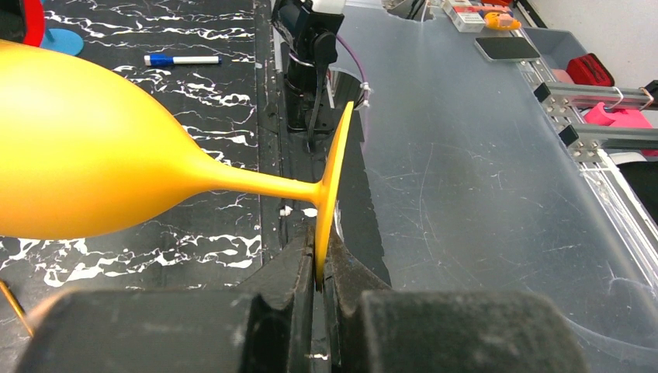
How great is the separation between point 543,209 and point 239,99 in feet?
1.61

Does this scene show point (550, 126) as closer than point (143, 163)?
No

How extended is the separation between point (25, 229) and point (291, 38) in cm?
37.4

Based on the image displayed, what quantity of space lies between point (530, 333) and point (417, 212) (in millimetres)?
442

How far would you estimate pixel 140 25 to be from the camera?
1.810 ft

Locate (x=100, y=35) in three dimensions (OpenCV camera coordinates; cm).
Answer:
(-35.1, -24.3, 52.3)

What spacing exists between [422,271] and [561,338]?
40.5 cm

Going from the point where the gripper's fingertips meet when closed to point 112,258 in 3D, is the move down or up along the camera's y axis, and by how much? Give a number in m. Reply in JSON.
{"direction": "down", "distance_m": 0.055}

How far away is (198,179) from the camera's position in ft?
0.44

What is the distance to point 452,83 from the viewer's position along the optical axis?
2.061 ft

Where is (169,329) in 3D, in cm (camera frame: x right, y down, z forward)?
(-1.4, 1.3, 3.1)

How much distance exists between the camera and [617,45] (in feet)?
6.35

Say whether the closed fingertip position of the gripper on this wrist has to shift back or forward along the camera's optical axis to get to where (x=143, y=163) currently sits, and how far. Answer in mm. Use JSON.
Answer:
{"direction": "back", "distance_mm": 26}

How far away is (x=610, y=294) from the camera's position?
452mm

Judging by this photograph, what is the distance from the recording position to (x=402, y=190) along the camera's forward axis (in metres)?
0.47

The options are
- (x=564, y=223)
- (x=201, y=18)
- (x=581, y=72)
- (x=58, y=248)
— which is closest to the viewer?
(x=58, y=248)

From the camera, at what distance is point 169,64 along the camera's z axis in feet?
1.68

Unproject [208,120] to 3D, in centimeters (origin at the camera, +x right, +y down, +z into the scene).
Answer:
(-16.2, -9.8, 47.4)

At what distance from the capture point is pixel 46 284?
0.33 meters

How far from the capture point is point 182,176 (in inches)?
5.15

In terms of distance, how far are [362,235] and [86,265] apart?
12.07 inches

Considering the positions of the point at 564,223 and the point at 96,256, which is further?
the point at 564,223

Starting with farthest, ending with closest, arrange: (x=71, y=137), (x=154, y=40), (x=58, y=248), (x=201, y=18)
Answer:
(x=201, y=18) > (x=154, y=40) > (x=58, y=248) > (x=71, y=137)

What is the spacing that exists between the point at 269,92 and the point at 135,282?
327 mm

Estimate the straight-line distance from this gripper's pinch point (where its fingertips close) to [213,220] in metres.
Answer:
0.28

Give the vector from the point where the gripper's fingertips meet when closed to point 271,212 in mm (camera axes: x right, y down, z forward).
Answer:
(-63, 11, 273)
